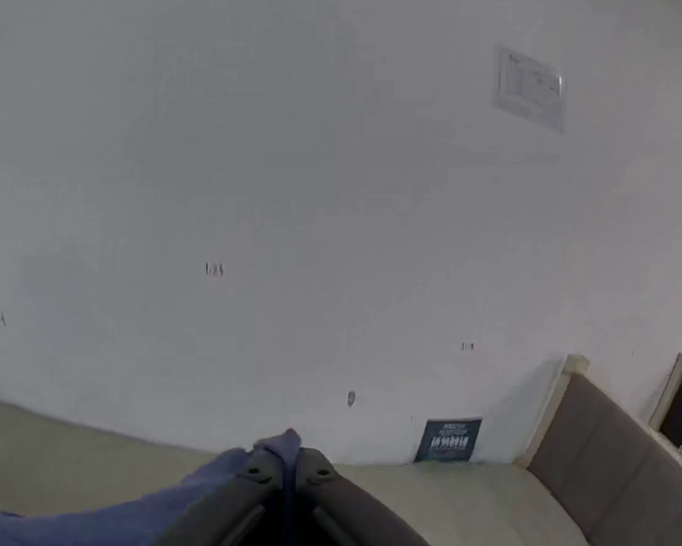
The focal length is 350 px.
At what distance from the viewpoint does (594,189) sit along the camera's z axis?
2.539 ft

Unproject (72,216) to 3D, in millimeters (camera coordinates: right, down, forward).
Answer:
(-594, -139, 623)

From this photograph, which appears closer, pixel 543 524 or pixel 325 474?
pixel 325 474

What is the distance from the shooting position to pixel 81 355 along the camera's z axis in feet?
2.276

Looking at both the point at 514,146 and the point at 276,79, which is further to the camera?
the point at 514,146

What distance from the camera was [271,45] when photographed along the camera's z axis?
0.609 metres

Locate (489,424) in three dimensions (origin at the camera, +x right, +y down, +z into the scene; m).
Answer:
(0.438, 0.423, 0.894)

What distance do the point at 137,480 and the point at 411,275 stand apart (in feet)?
2.550

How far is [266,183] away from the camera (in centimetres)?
67.5

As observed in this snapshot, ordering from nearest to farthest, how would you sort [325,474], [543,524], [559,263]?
[325,474], [543,524], [559,263]

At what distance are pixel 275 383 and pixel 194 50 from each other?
2.486 ft

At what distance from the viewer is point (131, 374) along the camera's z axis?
0.722m

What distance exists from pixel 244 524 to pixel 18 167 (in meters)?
0.950

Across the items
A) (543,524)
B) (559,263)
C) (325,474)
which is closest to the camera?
(325,474)

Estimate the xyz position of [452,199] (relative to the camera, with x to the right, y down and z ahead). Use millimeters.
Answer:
(243, -159, 733)

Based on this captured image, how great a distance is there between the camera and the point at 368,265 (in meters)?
0.742

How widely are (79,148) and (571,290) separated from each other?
1.254 meters

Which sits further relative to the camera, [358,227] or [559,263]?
[559,263]

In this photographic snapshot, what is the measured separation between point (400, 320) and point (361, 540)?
0.737 meters

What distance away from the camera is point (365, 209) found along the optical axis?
2.341 ft

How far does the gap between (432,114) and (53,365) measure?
1.107m

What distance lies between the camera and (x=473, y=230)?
0.755 m

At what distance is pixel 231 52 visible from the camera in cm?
60.0
